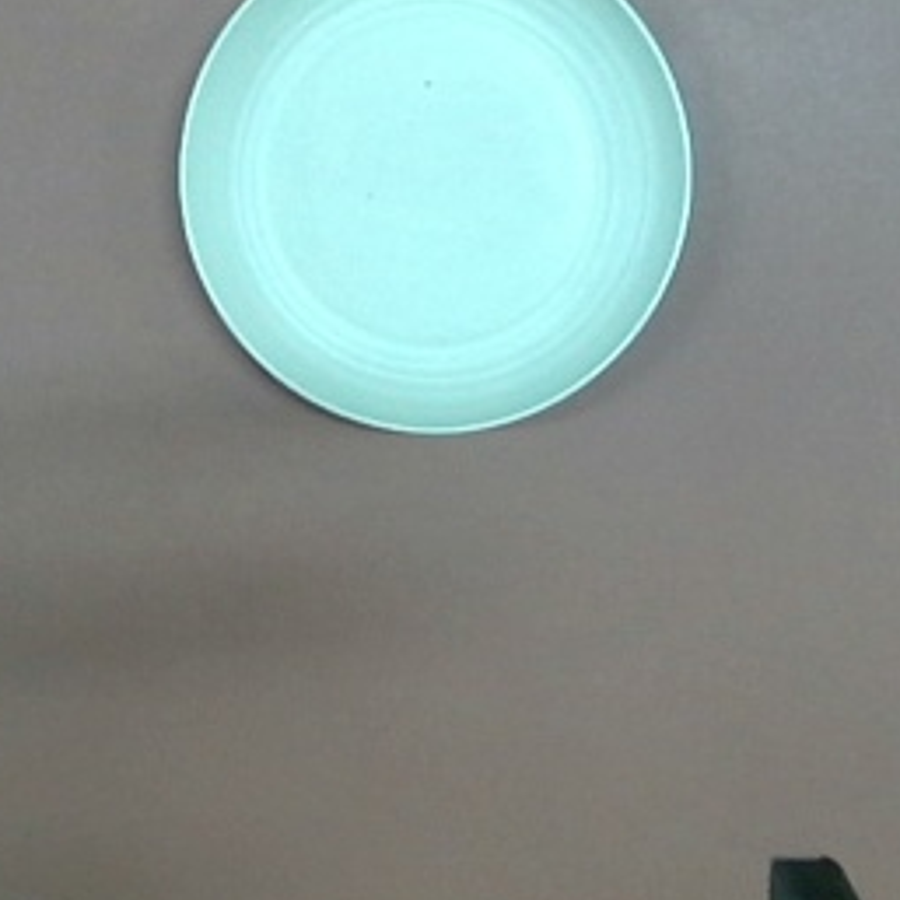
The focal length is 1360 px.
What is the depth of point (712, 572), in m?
0.645
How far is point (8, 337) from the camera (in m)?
0.626
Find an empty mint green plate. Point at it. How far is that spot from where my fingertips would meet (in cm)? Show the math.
Where the fingertips would meet: pixel (371, 887), depth ≈ 16.4 cm
Empty mint green plate: pixel (435, 173), depth ≈ 61.5 cm
Ahead = object depth - fingertip depth = 61.5 - 16.4 = 45.1 cm
Right of the fingertips ≈ 0.0 cm
Down from the fingertips ≈ -16.0 cm
Straight-line distance = √(ahead² + right² + down²) = √(45.1² + 0.0² + (-16.0)²) = 47.9 cm
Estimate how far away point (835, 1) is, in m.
0.608
